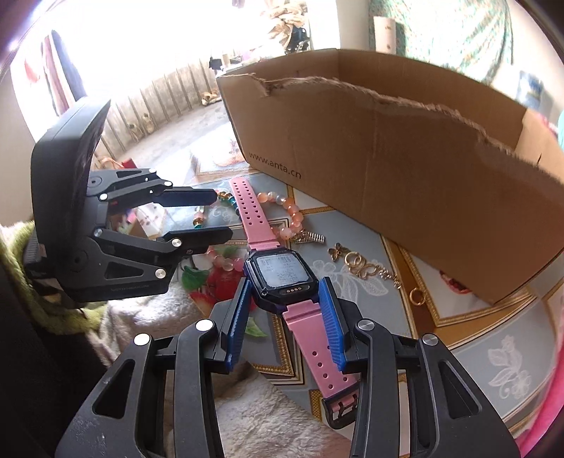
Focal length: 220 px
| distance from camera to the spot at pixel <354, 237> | 17.8 cm. |
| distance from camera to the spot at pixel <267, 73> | 21.7 cm. |
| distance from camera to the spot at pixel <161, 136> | 163.6 cm. |
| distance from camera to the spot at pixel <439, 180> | 9.9 cm. |
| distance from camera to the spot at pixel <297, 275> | 12.0 cm. |
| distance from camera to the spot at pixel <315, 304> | 10.8 cm. |
